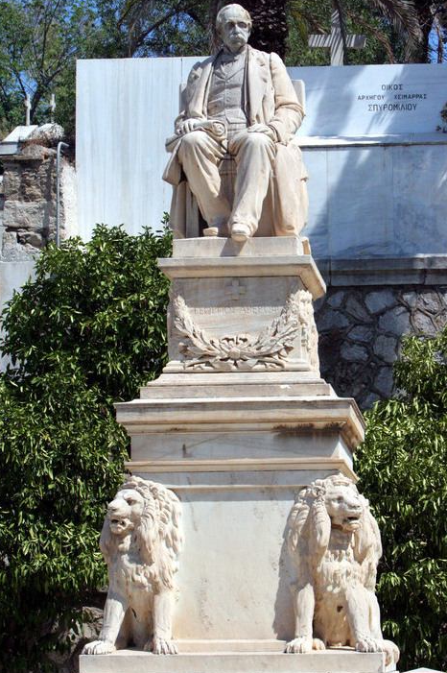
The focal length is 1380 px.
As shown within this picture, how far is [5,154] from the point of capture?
20.7m

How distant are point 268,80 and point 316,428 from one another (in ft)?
8.44

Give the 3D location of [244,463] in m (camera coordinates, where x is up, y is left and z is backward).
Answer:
(-0.78, -0.13, -8.51)

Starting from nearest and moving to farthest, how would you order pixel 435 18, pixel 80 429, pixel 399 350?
pixel 80 429
pixel 399 350
pixel 435 18

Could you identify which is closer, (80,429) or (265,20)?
(80,429)

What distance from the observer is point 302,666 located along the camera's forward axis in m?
8.00

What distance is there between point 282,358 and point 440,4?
17.9 metres

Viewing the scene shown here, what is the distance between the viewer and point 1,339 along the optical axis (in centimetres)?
1561

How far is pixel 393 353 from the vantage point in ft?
59.5

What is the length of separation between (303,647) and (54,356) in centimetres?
755

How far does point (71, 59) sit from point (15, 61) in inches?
59.1

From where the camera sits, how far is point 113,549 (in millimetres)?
8458

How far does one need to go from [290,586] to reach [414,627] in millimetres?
6029

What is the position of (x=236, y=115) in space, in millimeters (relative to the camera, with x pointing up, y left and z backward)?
(1494, -88, -9379)

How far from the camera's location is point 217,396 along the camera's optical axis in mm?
8624

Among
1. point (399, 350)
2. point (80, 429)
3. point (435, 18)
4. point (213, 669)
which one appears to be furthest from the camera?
point (435, 18)

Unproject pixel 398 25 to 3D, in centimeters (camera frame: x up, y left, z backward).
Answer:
(469, -264, -2090)

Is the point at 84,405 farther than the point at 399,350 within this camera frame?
No

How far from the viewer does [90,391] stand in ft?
48.8

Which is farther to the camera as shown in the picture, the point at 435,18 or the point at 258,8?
the point at 435,18

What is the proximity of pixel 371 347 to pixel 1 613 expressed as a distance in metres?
6.38

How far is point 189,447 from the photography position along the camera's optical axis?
28.2 ft

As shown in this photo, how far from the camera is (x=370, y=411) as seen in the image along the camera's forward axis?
54.0 ft
